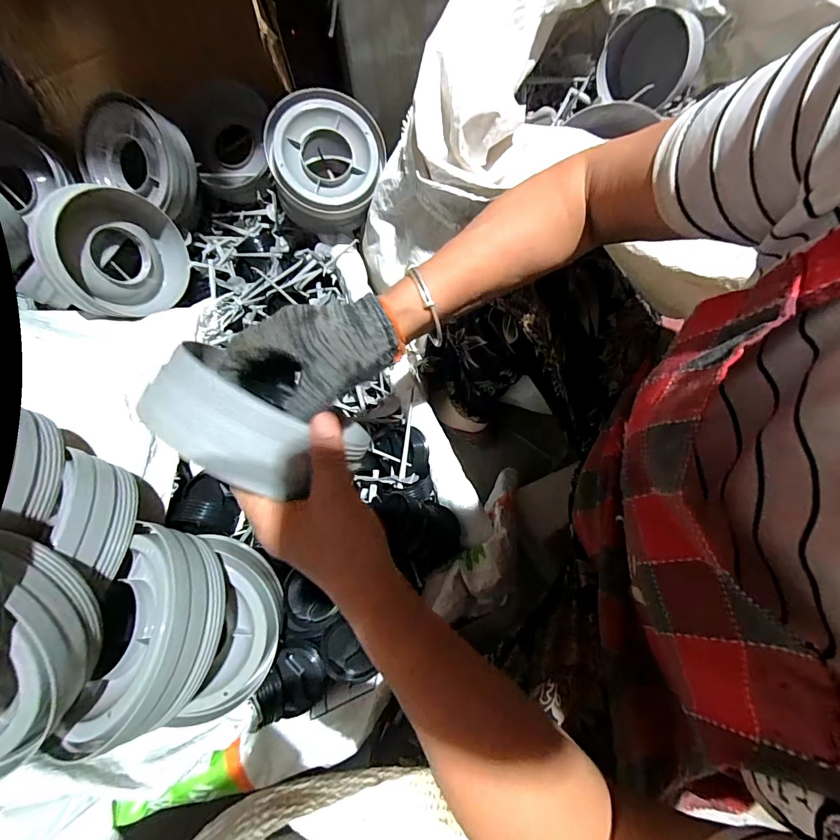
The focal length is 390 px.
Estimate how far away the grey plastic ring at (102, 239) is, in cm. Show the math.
Edges: (17, 283), (188, 282)
True size ~ 22.5 cm
Apparent size = sqrt((188 - 17)**2 + (283 - 282)**2) = 171 px
Distance from the camera = focal length * true size / apparent size = 390 * 22.5 / 171 = 51.3 cm
